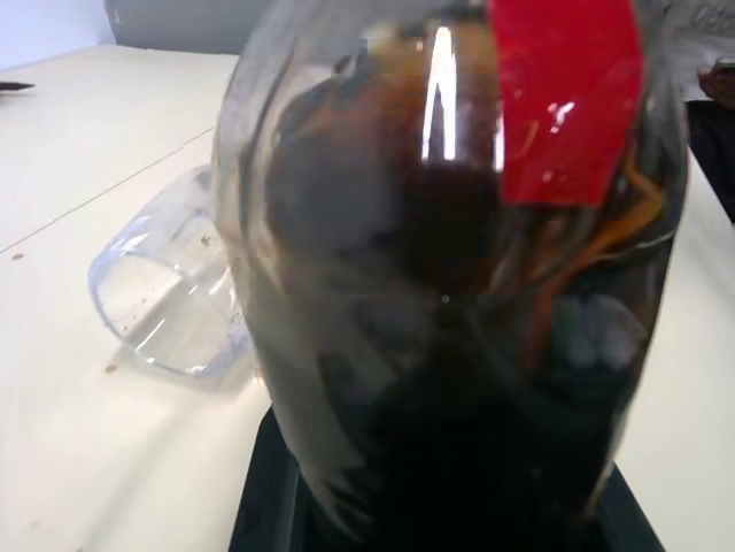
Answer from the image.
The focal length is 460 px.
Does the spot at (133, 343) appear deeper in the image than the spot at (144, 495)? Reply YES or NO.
YES
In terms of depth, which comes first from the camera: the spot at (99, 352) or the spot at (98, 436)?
the spot at (98, 436)
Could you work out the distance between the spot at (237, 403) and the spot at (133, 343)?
approximately 5.8 cm
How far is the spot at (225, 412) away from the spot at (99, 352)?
approximately 6.8 cm
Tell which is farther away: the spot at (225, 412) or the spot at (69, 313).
the spot at (69, 313)
